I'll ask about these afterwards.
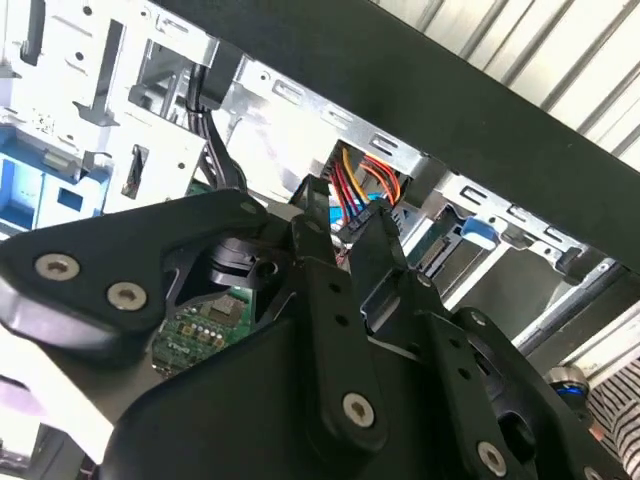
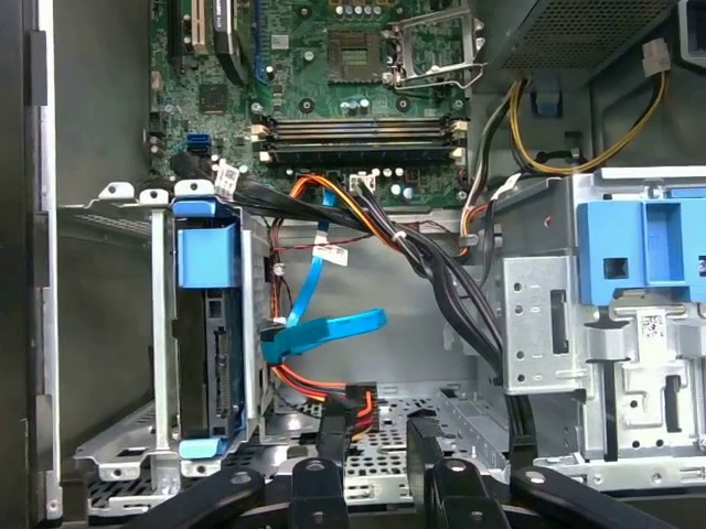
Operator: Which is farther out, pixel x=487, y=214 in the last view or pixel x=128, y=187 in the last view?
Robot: Pixel x=487, y=214 in the last view
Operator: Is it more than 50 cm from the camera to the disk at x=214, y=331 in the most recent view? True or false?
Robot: False
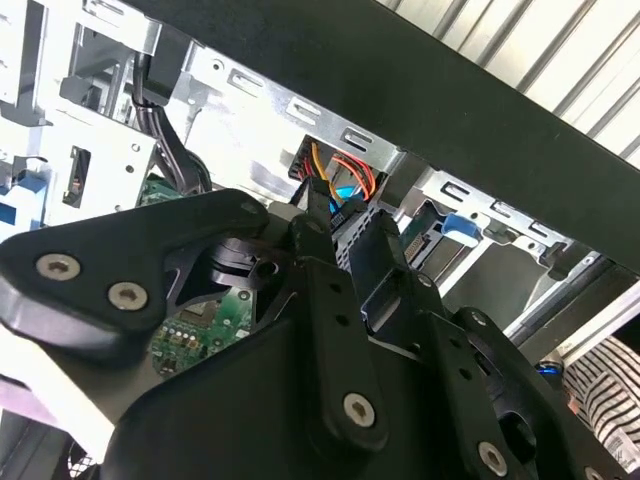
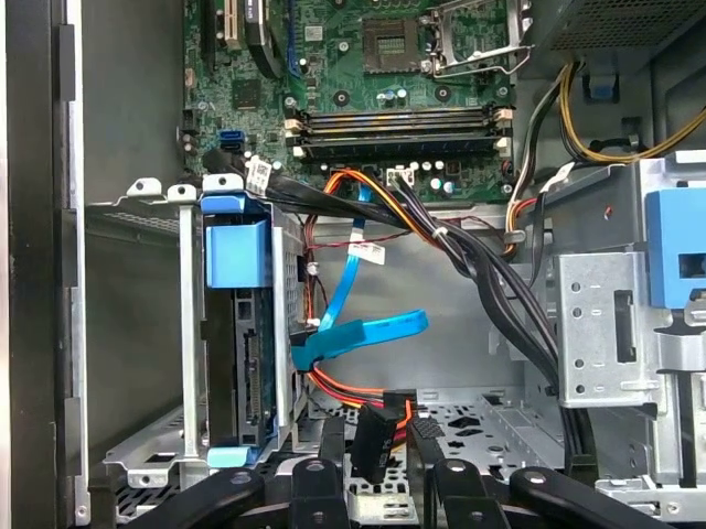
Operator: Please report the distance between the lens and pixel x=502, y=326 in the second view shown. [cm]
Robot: Approximately 19.6 cm
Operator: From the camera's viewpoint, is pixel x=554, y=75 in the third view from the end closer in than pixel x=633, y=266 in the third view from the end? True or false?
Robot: False
